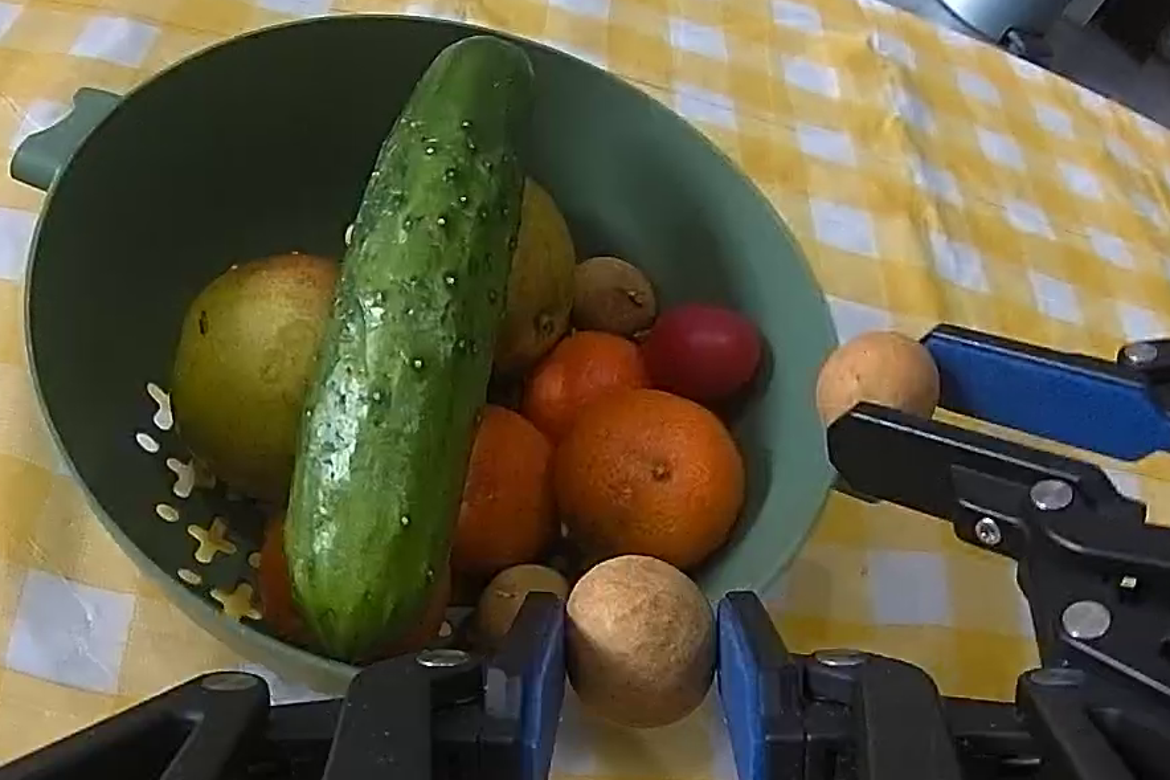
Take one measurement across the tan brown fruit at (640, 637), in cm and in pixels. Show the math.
Real span ~ 2.7 cm
Endpoints: (636, 556), (646, 728)
Span in the image = sqrt((646 - 636)**2 + (728 - 556)**2) = 172 px
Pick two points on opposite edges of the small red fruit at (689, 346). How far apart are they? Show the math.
Real span ~ 3.3 cm
Endpoints: (647, 329), (761, 376)
Span in the image = sqrt((761 - 647)**2 + (376 - 329)**2) = 123 px
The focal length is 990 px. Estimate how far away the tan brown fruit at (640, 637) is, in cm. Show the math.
Depth = focal length * real span / span in the image = 990 * 2.7 / 172 = 15.5 cm
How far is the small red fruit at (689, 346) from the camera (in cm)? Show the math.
Depth = focal length * real span / span in the image = 990 * 3.3 / 123 = 26.6 cm
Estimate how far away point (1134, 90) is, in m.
1.76
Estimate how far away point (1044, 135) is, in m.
0.56
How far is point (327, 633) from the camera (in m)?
0.18
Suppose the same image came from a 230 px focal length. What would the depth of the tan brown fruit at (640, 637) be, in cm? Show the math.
Depth = focal length * real span / span in the image = 230 * 2.7 / 172 = 3.6 cm
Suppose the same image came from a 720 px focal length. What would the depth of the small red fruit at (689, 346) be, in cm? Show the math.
Depth = focal length * real span / span in the image = 720 * 3.3 / 123 = 19.3 cm
